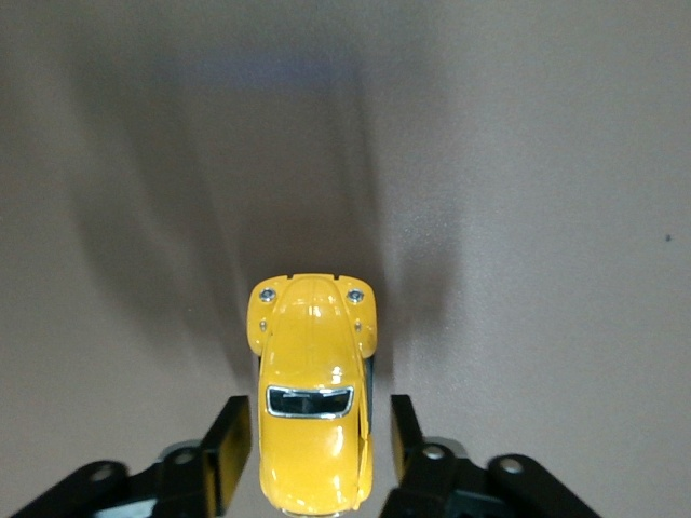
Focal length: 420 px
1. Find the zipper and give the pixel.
I'd need a view that shows the zipper, and this one doesn't.
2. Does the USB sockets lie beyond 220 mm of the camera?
The camera can't see the USB sockets from here.
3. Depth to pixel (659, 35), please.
135 mm
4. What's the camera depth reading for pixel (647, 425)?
172 mm
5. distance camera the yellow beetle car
131 mm
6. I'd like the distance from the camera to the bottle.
I'd need a view that shows the bottle, and this one doesn't.
